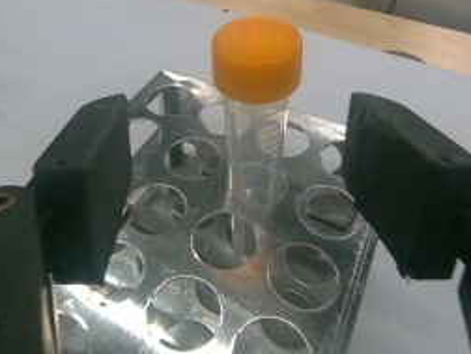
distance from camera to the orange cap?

~9.1cm

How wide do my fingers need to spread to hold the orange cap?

~2.0cm

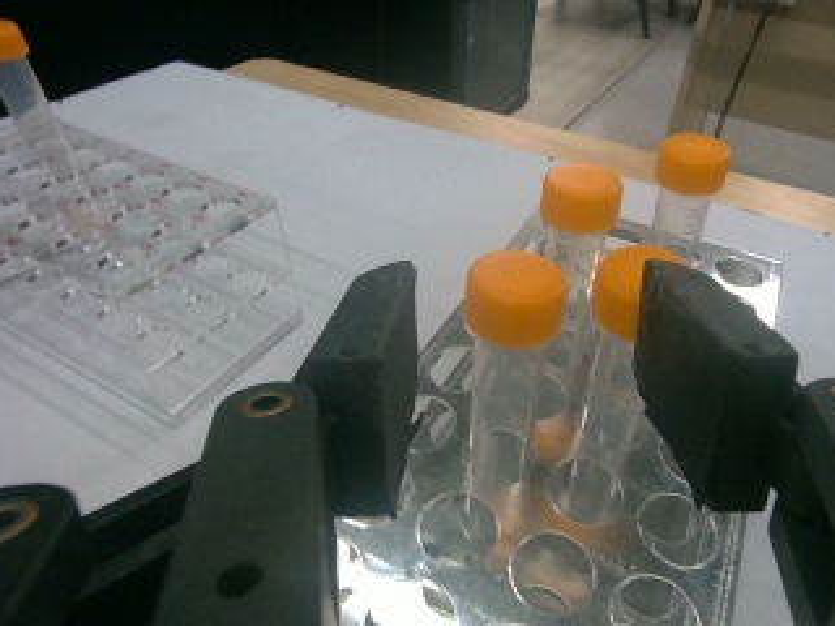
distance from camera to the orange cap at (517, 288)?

~11.4cm

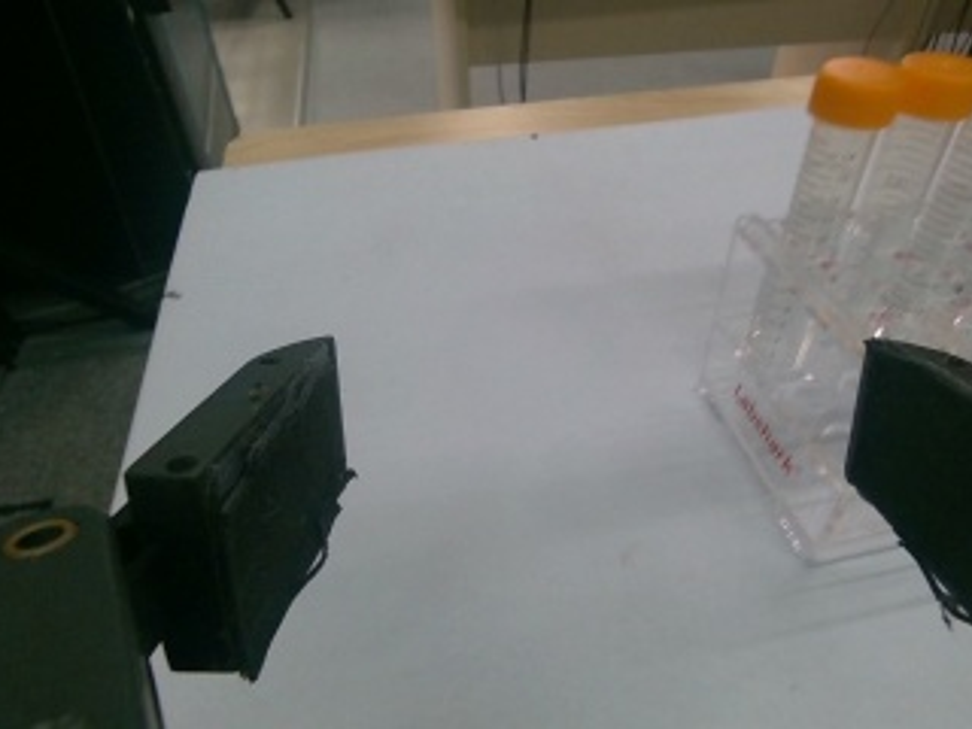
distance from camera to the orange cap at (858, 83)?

~15.8cm

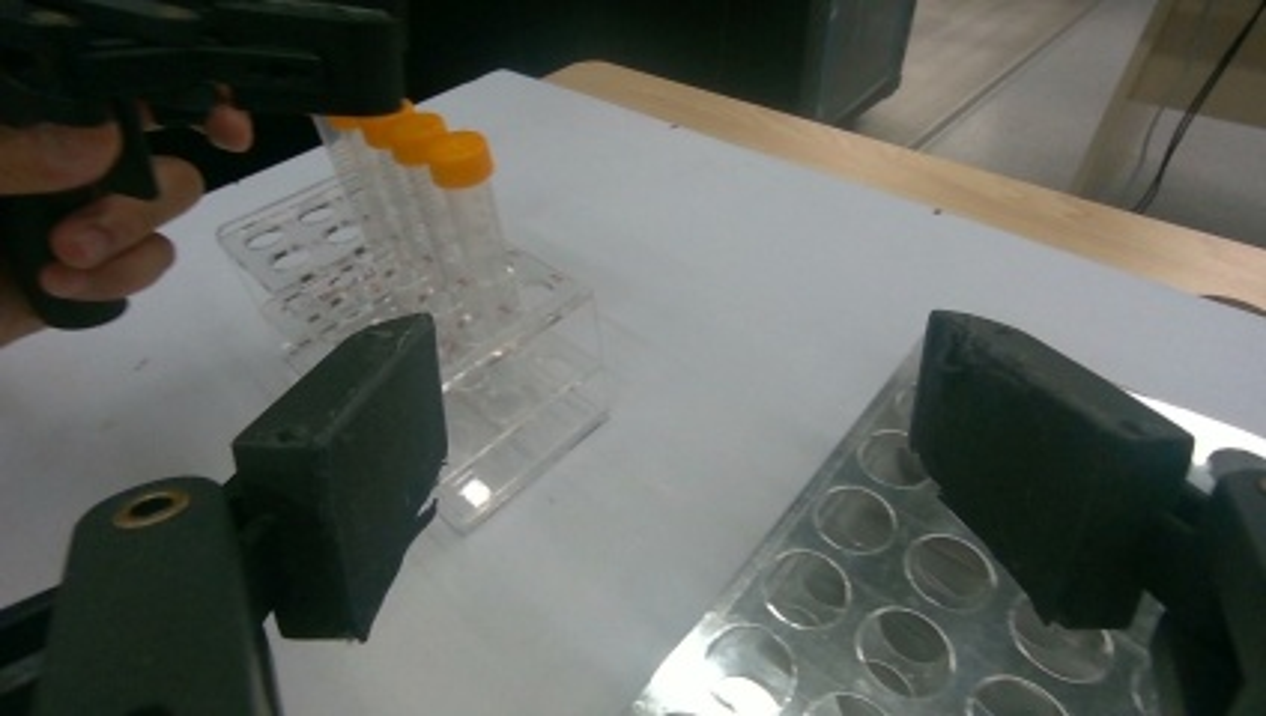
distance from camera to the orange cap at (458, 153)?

~21.1cm

